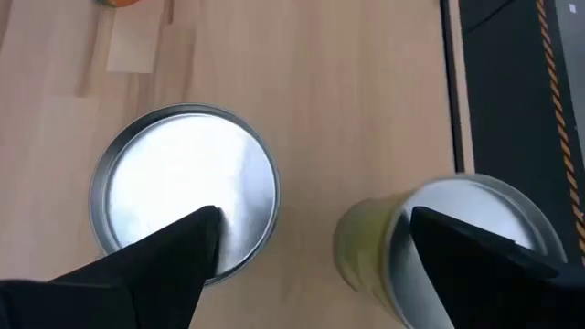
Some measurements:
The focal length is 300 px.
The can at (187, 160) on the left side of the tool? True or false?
True.

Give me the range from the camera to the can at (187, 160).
11.4 cm.

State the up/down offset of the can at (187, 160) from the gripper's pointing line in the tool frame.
Up 1.8 cm.

